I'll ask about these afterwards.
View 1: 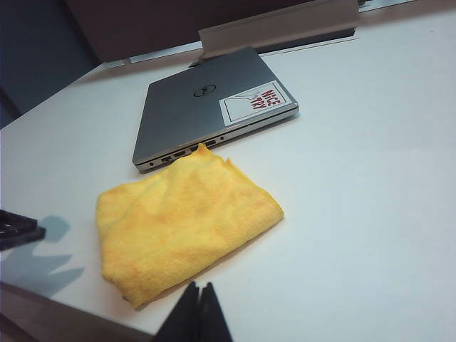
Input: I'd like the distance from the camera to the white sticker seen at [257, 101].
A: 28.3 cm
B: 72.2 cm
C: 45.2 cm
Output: C
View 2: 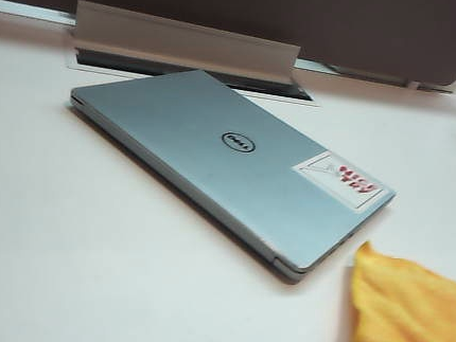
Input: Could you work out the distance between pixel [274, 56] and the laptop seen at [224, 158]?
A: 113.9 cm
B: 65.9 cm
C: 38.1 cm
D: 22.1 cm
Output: C
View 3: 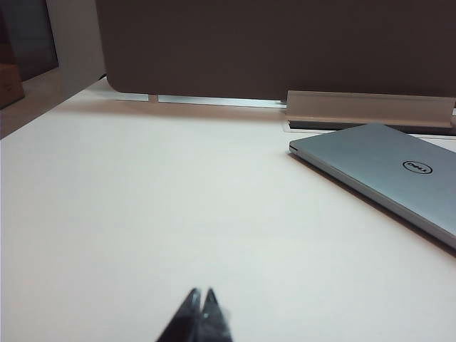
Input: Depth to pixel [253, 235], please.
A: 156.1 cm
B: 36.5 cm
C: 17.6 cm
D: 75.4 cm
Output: B
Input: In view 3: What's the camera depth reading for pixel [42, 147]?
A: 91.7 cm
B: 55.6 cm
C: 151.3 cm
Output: B
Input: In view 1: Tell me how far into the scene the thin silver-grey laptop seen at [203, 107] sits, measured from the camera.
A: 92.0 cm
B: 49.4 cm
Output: B
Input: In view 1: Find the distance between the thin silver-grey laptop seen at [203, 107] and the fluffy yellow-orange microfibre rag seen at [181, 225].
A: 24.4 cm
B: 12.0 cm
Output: A
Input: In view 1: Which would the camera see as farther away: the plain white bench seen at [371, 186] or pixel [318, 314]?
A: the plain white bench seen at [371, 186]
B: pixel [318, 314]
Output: A
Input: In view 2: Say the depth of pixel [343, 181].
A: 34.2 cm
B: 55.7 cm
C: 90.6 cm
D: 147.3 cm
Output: B
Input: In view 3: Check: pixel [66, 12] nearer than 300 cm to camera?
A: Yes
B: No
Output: A
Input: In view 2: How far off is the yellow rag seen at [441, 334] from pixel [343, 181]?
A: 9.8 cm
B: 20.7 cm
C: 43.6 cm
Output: B
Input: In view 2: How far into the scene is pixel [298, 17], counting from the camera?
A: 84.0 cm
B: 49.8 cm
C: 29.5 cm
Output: A
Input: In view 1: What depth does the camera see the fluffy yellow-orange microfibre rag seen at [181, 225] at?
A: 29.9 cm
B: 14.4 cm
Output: A
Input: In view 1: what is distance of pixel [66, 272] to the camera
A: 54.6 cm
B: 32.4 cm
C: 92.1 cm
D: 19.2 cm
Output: B
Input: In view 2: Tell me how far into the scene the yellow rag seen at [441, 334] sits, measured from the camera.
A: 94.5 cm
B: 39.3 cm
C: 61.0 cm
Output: B
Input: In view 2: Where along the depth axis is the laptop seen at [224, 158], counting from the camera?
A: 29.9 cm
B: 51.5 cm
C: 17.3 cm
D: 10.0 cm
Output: B
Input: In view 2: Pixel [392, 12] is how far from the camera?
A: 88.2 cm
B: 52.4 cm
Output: A
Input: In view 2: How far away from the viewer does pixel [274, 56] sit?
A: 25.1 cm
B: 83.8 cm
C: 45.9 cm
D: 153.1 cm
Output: B
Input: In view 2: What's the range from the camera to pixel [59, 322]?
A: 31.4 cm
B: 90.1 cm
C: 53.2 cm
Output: A
